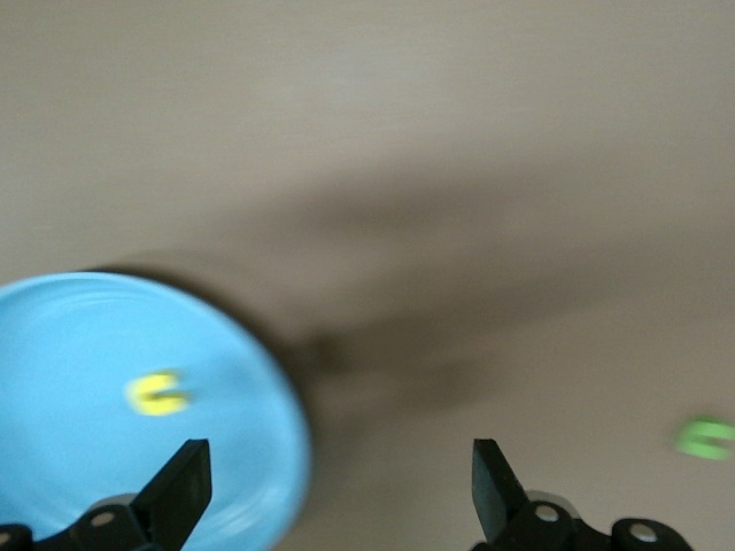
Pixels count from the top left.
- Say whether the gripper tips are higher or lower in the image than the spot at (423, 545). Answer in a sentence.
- The gripper tips are higher in the image.
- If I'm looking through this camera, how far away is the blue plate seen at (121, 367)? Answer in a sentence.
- That's 24.1 centimetres.
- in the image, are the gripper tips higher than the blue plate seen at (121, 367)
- No.
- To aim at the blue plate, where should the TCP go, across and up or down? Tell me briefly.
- Roughly 12.6 centimetres left and 0.8 centimetres up.
